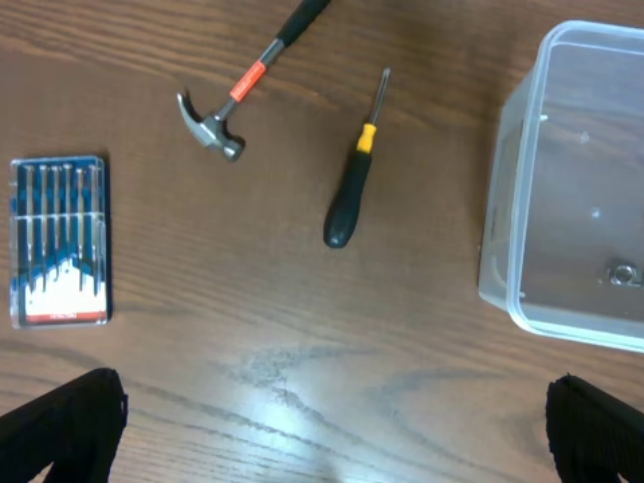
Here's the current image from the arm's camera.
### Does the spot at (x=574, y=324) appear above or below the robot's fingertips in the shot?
The spot at (x=574, y=324) appears above the robot's fingertips in the shot.

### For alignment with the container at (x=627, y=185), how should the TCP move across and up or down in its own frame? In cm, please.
The in-plane displacement from the gripper axis to the container at (x=627, y=185) amounts to 23.1 cm right and 3.9 cm down.

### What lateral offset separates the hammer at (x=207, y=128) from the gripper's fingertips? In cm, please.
Looks like 10.3 cm left.

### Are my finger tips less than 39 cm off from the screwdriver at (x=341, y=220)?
Yes.

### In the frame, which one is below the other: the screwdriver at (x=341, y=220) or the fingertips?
The fingertips appear below the screwdriver at (x=341, y=220) in the frame.

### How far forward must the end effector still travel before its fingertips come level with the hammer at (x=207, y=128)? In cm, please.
27.8 cm in the pointing direction.

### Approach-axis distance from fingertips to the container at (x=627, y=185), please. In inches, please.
The container at (x=627, y=185) is 10.2 in ahead.

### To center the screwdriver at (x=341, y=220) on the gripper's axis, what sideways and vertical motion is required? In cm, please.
It's 0.3 cm right and 6.0 cm down in the gripper's frame.

